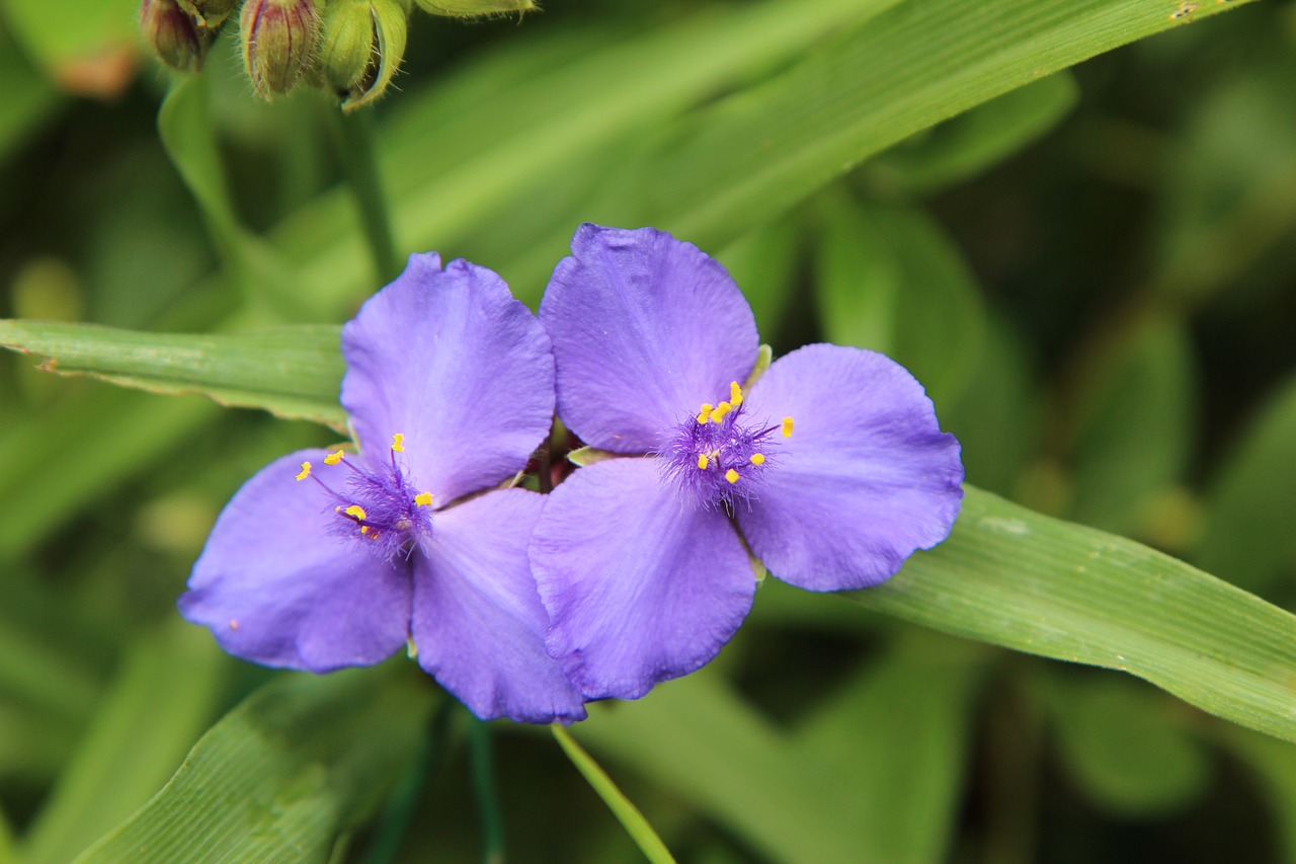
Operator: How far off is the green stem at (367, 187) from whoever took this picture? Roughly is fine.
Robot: Maybe 14 cm.
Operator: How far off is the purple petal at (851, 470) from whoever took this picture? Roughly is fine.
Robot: Maybe 12 cm.
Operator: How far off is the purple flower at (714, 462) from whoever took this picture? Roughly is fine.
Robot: Maybe 12 cm.
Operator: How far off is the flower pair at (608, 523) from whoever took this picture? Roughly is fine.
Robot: Maybe 12 cm.
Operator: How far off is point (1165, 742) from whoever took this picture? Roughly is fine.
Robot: Maybe 19 cm.
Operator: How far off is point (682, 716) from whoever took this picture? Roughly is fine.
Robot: Maybe 17 cm.
